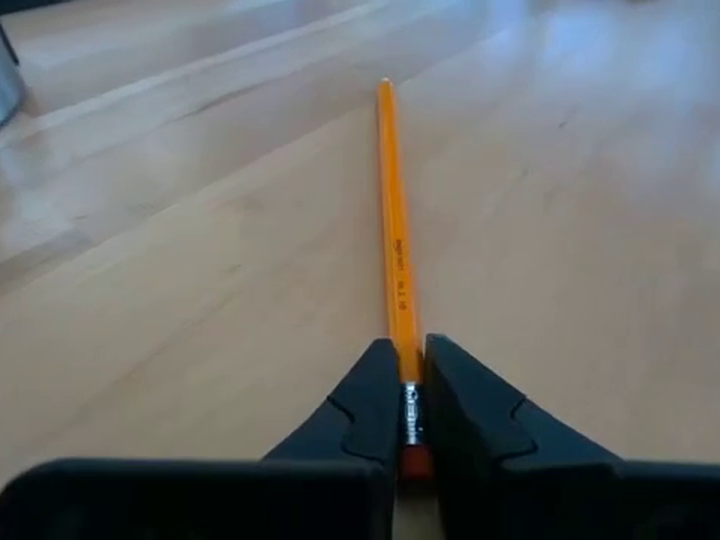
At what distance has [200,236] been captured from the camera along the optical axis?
5.80 inches

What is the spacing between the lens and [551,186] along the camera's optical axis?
0.181m

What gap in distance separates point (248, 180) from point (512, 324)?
0.101 meters

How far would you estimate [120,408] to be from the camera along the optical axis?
103mm

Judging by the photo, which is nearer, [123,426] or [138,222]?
[123,426]

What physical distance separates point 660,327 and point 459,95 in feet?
0.485

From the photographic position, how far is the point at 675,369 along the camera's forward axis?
4.80 inches

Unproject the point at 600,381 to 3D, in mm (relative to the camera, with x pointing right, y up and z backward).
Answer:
(58, -27, -118)

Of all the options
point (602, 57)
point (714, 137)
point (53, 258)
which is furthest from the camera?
point (602, 57)

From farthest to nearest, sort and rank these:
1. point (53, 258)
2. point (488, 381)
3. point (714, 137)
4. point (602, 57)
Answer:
point (602, 57) > point (714, 137) > point (53, 258) > point (488, 381)

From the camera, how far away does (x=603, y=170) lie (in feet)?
0.630

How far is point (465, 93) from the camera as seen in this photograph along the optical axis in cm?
23.8

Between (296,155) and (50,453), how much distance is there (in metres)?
0.128

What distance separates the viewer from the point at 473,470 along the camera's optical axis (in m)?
0.065

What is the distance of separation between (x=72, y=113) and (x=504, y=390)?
20.9cm

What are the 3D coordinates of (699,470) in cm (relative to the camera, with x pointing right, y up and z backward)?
(2.4, -1.4, -3.5)

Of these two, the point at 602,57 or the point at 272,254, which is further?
the point at 602,57

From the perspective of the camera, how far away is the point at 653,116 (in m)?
0.232

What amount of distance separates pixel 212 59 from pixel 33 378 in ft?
0.657

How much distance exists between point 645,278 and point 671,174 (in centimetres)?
7.1

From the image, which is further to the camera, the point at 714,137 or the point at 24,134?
the point at 714,137

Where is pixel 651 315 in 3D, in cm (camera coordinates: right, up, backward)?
(8.0, -1.3, -13.5)

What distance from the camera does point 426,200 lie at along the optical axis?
17.0cm
